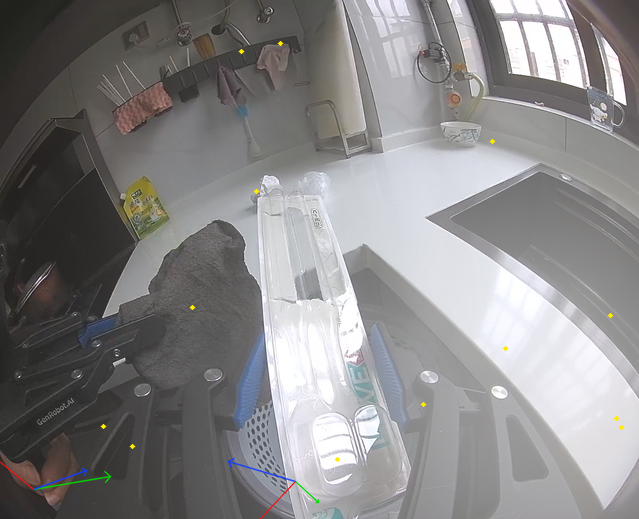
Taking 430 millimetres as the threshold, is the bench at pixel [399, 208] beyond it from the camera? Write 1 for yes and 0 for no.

0

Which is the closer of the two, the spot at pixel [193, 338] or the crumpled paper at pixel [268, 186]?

spot at pixel [193, 338]

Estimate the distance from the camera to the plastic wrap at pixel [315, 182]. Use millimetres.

395

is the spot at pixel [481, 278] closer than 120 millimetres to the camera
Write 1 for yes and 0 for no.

0

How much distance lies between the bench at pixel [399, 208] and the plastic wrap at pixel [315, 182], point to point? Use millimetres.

149

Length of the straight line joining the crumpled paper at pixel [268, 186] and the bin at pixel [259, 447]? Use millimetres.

428

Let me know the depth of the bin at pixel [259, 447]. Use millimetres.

247

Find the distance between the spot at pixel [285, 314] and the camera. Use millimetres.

114

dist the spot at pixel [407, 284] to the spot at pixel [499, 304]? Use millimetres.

91

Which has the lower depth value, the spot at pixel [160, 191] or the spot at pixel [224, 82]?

spot at pixel [224, 82]

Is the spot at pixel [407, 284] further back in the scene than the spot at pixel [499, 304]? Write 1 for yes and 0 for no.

1

